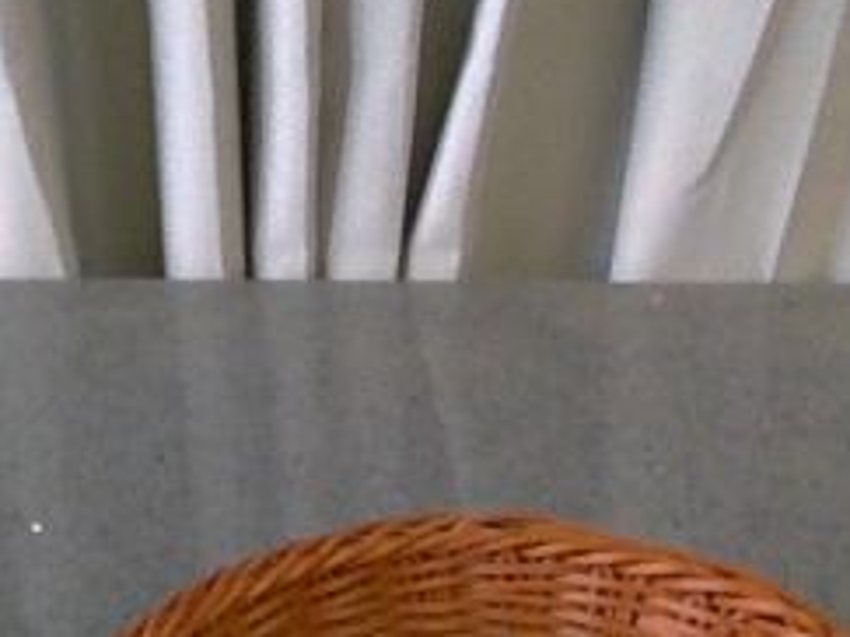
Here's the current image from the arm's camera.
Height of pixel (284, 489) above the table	0 centimetres
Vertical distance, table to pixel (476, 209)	4 centimetres
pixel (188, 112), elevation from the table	9 centimetres
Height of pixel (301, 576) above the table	6 centimetres
